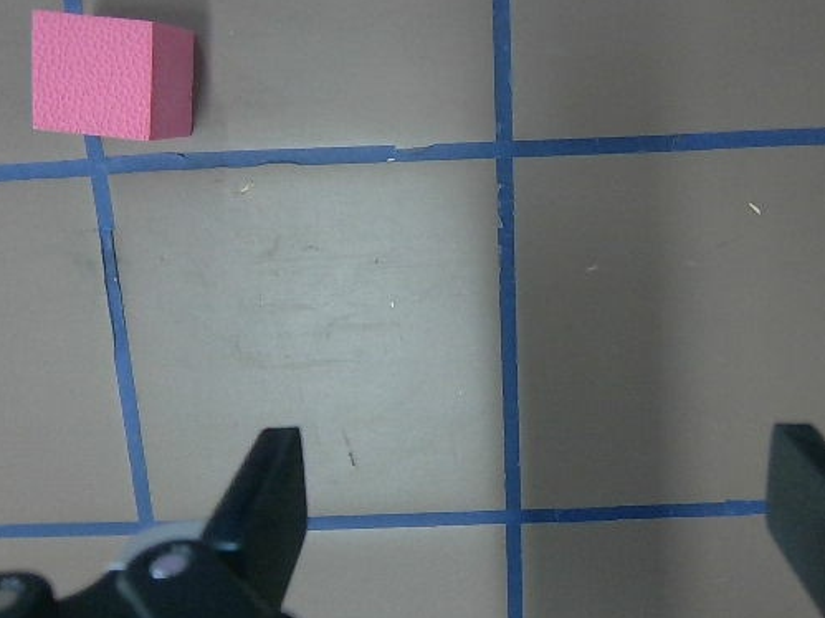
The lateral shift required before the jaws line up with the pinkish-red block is 20.2 cm to the left.
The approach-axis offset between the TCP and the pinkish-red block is 24.2 cm.
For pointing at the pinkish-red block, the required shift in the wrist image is up.
